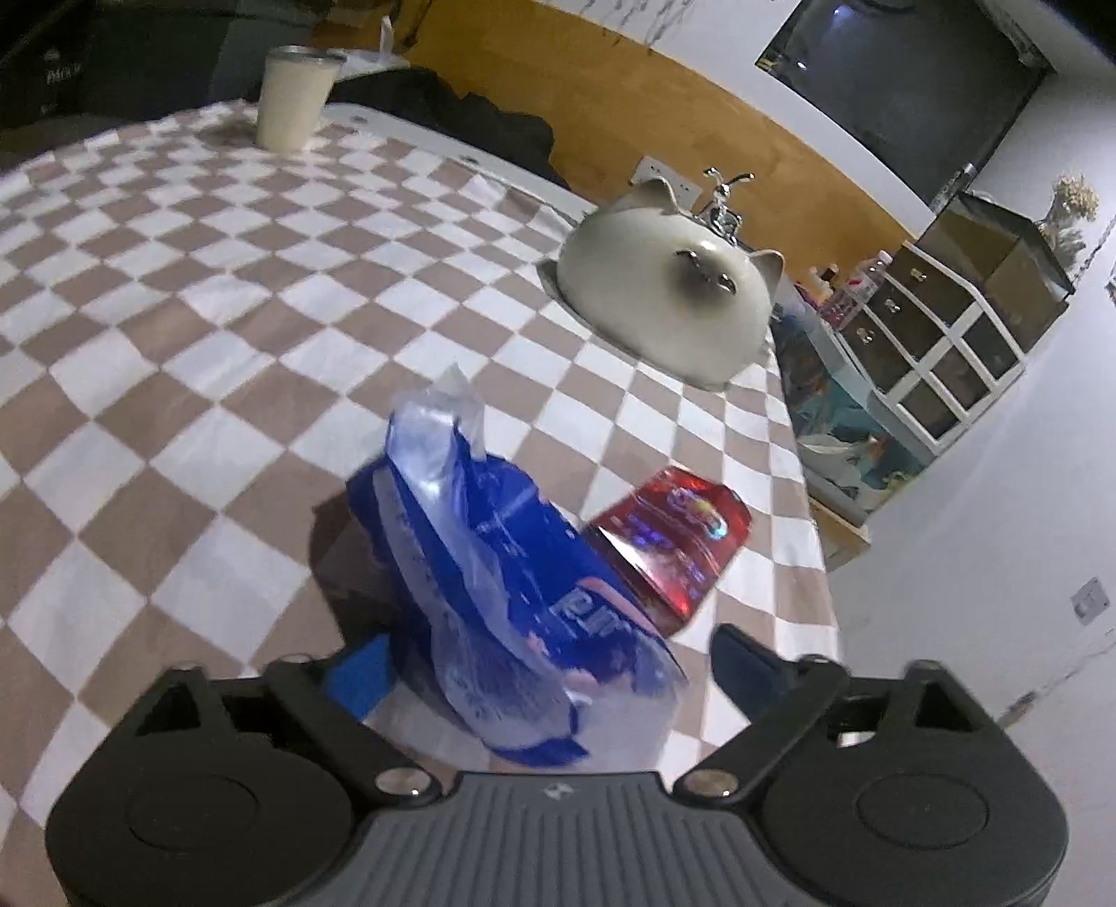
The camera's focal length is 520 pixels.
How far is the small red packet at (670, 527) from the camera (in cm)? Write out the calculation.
Real span ~ 5.3 cm
Endpoints: (638, 487), (715, 583)
Span in the image = sqrt((715 - 638)**2 + (583 - 487)**2) = 123 px
Distance from the camera = focal length * real span / span in the image = 520 * 5.3 / 123 = 22.4 cm
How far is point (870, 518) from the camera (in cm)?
100.0
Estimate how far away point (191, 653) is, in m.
0.12
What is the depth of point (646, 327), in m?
0.35
